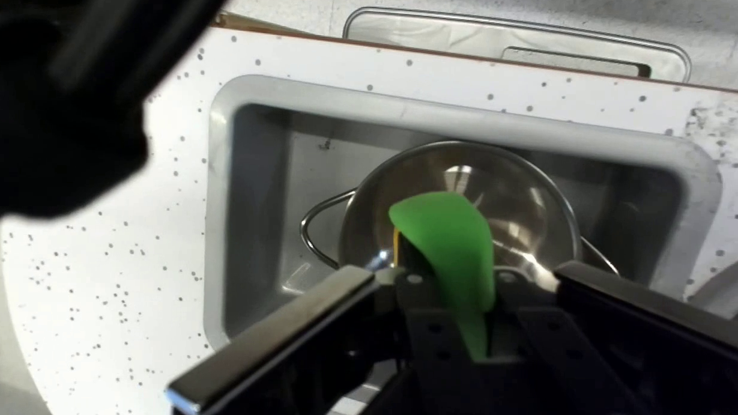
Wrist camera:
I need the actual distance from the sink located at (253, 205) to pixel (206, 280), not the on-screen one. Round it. 6 cm
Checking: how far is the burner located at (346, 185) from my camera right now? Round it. no burner in this image
